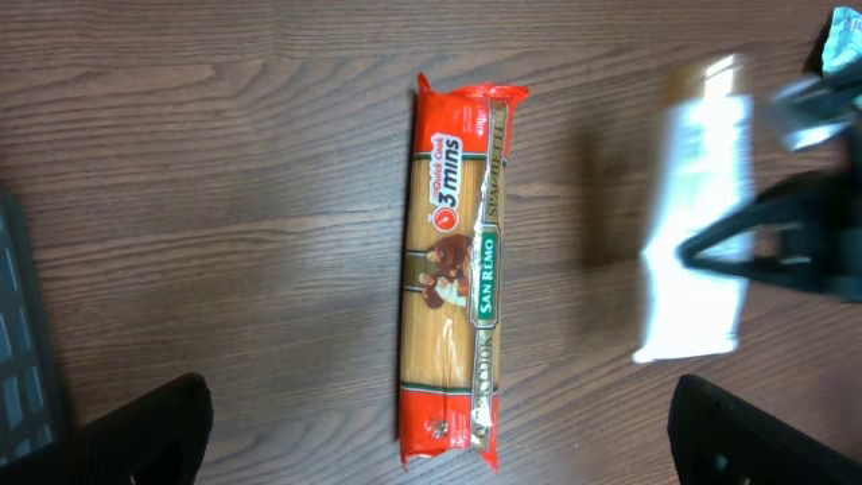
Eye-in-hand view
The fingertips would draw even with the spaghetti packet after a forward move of 22.6 centimeters.
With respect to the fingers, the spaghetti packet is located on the right.
